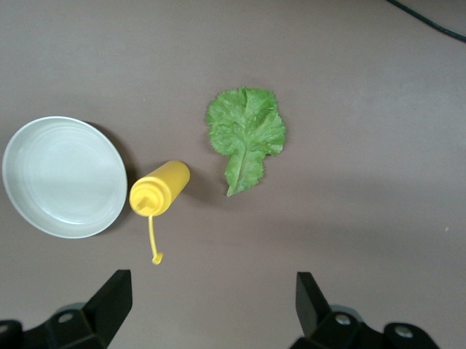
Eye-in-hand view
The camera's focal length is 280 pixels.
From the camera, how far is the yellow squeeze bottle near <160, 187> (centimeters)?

31.6 cm.

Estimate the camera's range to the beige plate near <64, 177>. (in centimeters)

45.6 cm.

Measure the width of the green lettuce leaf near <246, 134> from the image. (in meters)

0.108 m.

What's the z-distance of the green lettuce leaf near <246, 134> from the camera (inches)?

16.7 in.

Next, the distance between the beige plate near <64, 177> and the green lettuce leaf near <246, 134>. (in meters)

0.304 m.

